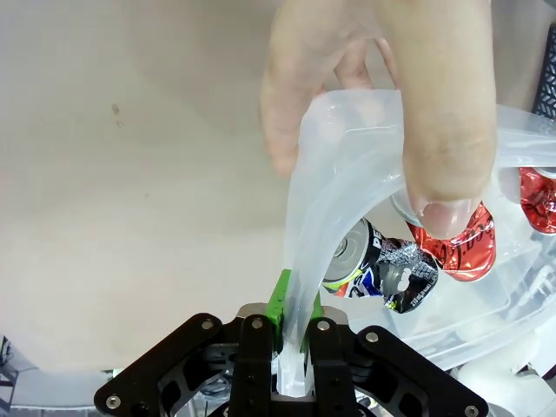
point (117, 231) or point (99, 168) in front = point (99, 168)
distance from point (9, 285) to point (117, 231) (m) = 0.17
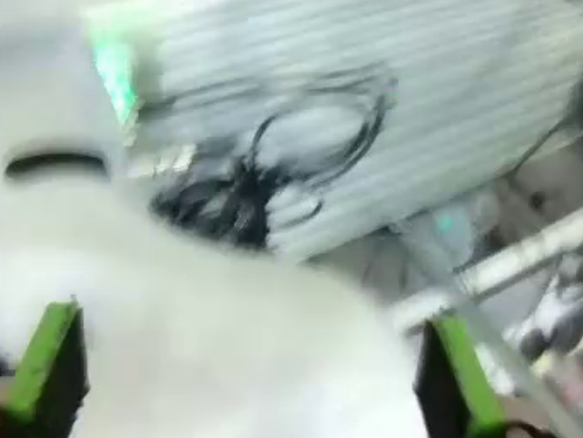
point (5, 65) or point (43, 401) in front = point (43, 401)
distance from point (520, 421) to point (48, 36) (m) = 0.33
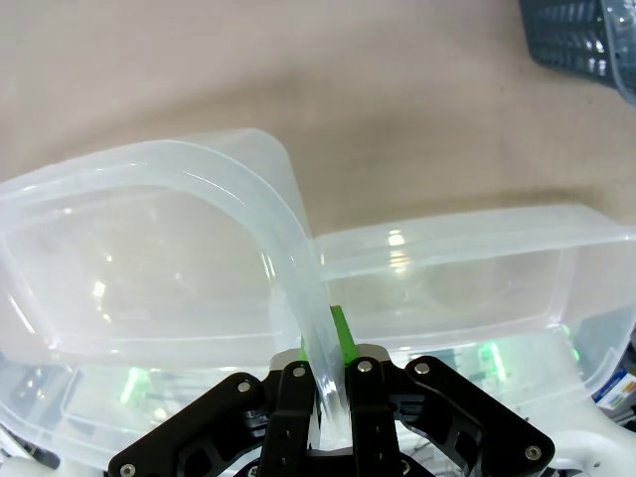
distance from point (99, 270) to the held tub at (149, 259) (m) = 0.07
